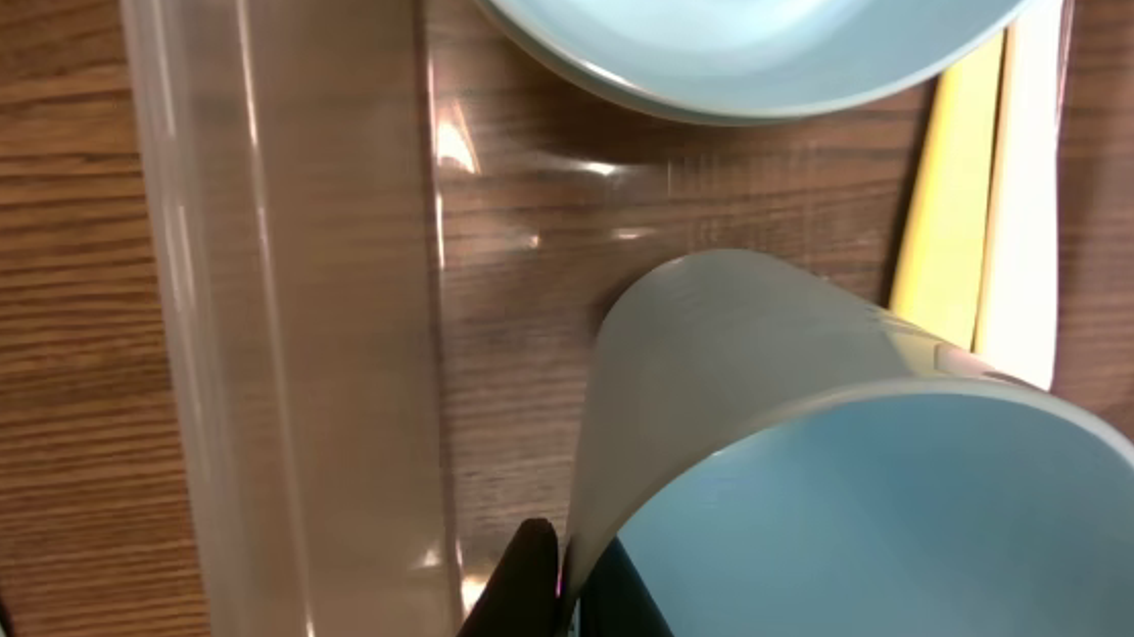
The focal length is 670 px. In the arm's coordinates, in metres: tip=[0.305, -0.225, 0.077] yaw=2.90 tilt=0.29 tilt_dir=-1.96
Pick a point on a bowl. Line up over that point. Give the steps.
Bowl: at (740, 33)
Going straight down, the gripper lands at: (555, 388)
Gap right in the image ~ 0.040 m
Gap up in the image ~ 0.086 m
Image right, in the arm's axes = (cos(yaw), sin(yaw)) = (cos(2.90), sin(2.90)) = (-0.971, 0.239)
Image up, in the arm's axes = (-sin(yaw), cos(yaw)) = (-0.239, -0.971)
Move = gap right * image right + gap up * image up = 0.040 * (-0.971, 0.239) + 0.086 * (-0.239, -0.971) = (-0.059, -0.074) m
Goal = tip + move = (0.305, -0.225) + (-0.059, -0.074) = (0.246, -0.299) m
Length of the move = sqrt((-0.059)**2 + (-0.074)**2) = 0.095 m
Lined up already (within 0.02 m)? 0.095 >= 0.02, so no
